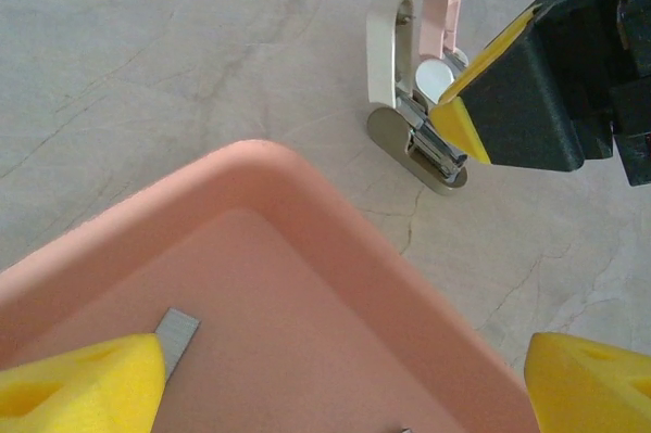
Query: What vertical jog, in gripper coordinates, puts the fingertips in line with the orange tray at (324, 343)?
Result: Go 58 mm down.
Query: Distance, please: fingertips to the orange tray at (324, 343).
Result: The orange tray is 86 mm away.
